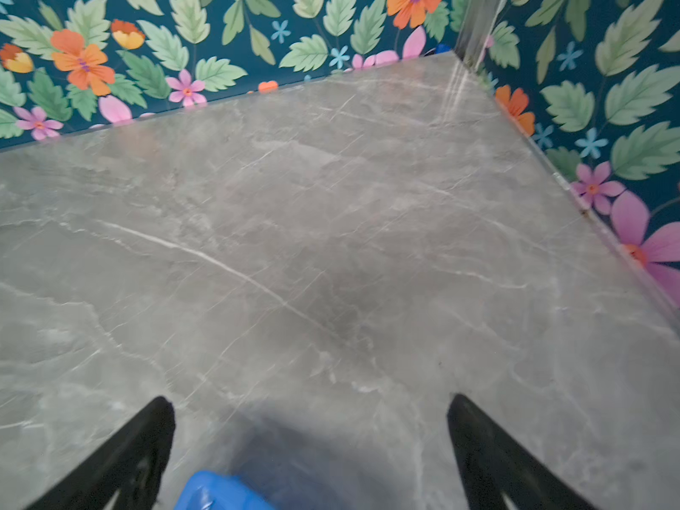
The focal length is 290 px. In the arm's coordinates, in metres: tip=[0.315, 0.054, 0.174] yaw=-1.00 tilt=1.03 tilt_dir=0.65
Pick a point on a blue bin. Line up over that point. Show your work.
Blue bin: pixel (213, 491)
Where the gripper would land: (324, 425)
Offset right in the image ≈ -0.067 m
Offset up in the image ≈ -0.033 m
Image right, in the arm's axes = (cos(yaw), sin(yaw)) = (cos(-1.00), sin(-1.00)) = (0.540, -0.841)
Image up, in the arm's axes = (-sin(yaw), cos(yaw)) = (0.841, 0.540)
Move = offset right × image right + offset up × image up = -0.067 × (0.540, -0.841) + (-0.033) × (0.841, 0.540) = (-0.064, 0.039) m
Target = tip + move = (0.315, 0.054) + (-0.064, 0.039) = (0.251, 0.093) m
Distance to move = √((-0.064)² + 0.039²) = 0.075 m
Lined up already (within 0.02 m)? 0.075 ≥ 0.02, so no
